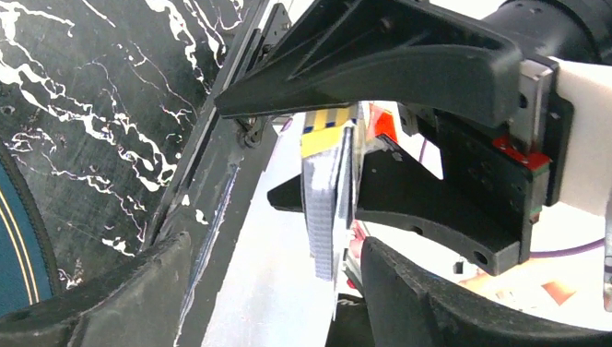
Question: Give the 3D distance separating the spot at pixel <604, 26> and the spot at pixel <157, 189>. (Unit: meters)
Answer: approx. 0.348 m

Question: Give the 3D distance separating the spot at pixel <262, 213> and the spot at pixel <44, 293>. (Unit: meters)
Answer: approx. 0.326 m

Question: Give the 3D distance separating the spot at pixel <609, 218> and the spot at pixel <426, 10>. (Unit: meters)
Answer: approx. 0.086 m

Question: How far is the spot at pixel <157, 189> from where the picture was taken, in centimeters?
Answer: approx. 38.1 cm

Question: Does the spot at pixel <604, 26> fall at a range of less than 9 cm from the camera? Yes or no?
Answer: no

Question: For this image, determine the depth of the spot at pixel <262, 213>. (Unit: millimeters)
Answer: approx. 573 mm

